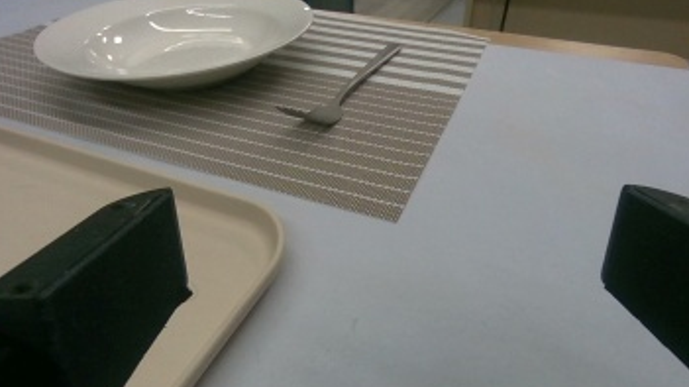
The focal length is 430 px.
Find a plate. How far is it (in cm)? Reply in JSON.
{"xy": [173, 34], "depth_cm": 39.9}
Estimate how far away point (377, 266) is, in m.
0.197
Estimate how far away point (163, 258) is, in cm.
7.9
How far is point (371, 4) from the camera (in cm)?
291.5
